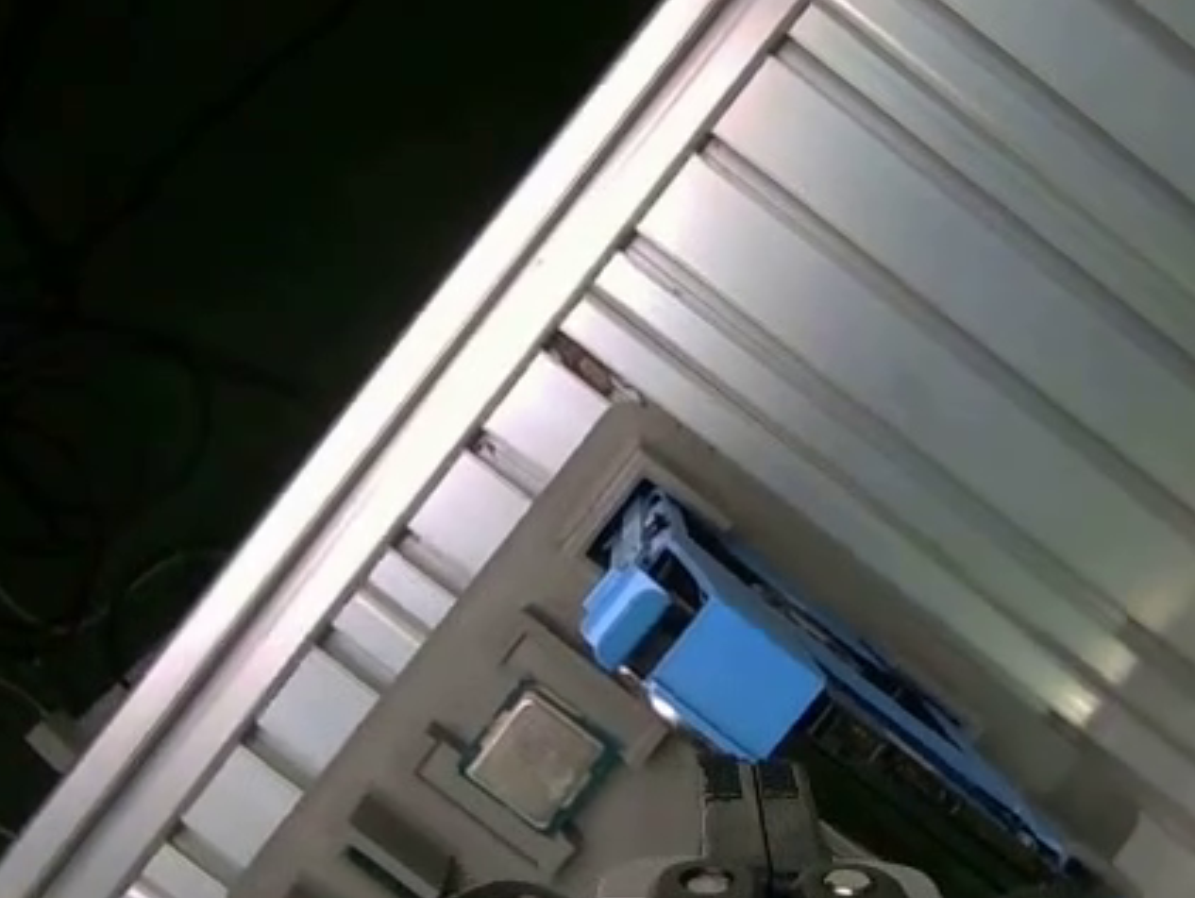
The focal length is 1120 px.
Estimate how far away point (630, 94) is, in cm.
35.7
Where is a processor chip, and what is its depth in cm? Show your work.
Location: (539, 760)
Edges: (491, 726), (582, 794)
Apparent span = sqrt((582 - 491)^2 + (794 - 726)^2) = 114 px
Actual span: about 3.5 cm
Distance = focal length * actual span / apparent span = 1120 * 3.5 / 114 = 34.4 cm
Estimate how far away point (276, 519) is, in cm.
35.5
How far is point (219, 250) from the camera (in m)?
1.17
